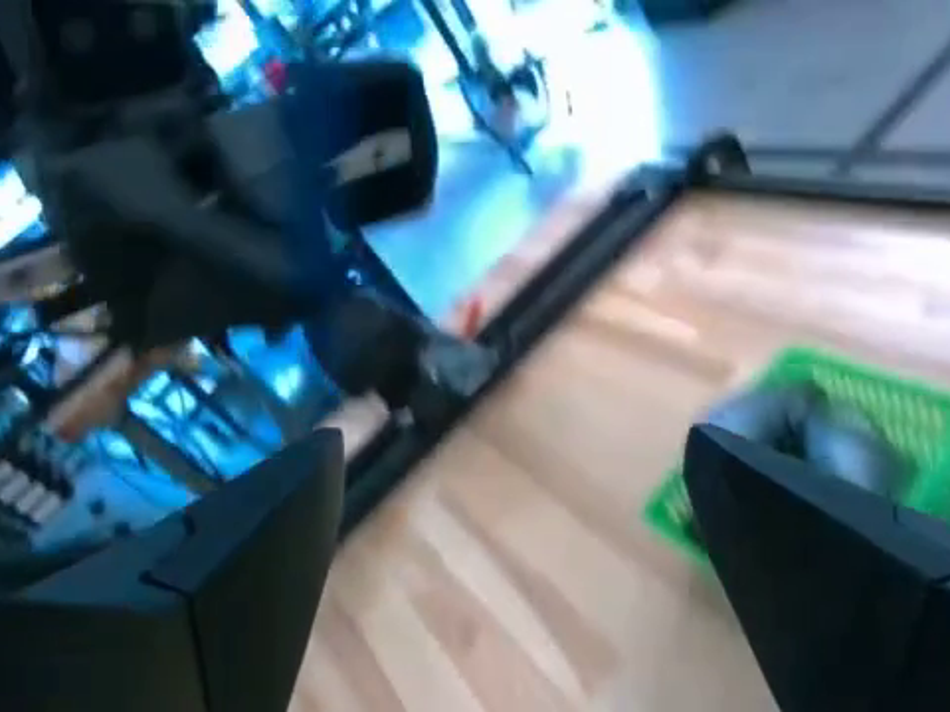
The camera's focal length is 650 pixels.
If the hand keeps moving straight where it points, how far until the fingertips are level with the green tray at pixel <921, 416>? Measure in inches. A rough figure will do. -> 9
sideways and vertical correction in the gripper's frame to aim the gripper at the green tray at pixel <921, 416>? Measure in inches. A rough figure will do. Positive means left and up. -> (-9, -4)
